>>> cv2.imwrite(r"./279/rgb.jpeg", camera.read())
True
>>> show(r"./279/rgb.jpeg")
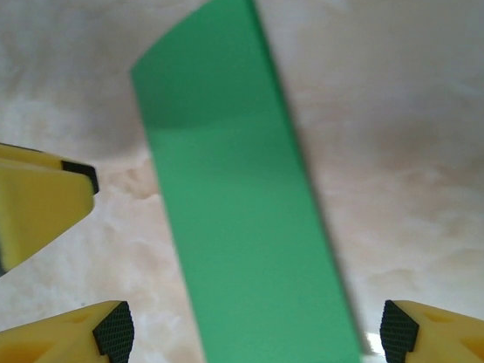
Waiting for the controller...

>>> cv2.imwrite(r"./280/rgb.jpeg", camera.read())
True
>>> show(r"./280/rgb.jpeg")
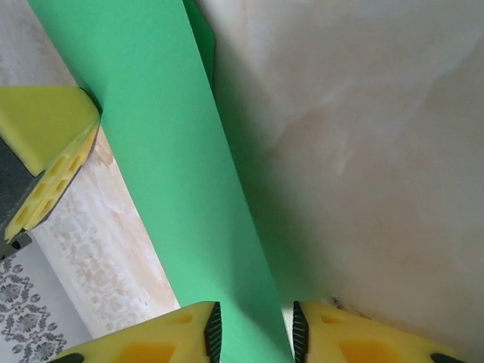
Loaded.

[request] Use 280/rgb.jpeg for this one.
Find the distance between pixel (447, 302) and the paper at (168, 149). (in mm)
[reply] approx. 90 mm
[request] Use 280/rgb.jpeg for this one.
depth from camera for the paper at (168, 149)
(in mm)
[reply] approx. 117 mm
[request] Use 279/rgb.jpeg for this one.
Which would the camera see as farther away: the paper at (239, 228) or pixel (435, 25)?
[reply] the paper at (239, 228)
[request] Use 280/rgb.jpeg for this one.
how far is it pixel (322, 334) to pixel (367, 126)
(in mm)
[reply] approx. 43 mm
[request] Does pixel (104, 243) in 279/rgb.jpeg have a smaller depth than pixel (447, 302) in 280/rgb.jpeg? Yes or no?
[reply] no
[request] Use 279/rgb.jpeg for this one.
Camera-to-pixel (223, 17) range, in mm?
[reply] approx. 182 mm
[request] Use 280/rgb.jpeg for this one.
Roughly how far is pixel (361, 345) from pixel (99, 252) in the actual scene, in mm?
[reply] approx. 247 mm
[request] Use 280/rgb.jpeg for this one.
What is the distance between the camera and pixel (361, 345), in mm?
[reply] approx. 69 mm
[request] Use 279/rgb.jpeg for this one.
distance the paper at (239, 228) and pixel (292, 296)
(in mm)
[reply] approx. 43 mm
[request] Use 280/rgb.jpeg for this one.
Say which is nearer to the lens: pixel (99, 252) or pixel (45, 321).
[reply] pixel (99, 252)
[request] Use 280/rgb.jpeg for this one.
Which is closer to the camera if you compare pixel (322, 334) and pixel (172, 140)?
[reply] pixel (322, 334)
